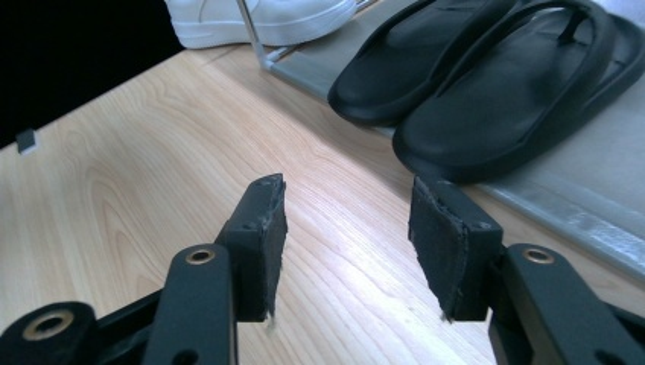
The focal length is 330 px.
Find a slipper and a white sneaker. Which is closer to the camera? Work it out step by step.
Slipper: pixel (554, 63), depth ≈ 28.7 cm
White sneaker: pixel (292, 22), depth ≈ 40.0 cm
Compare the depths: 28.7 < 40.0
Answer: slipper
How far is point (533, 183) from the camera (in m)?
0.240
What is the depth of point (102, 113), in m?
0.431
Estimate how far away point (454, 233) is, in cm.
7.6
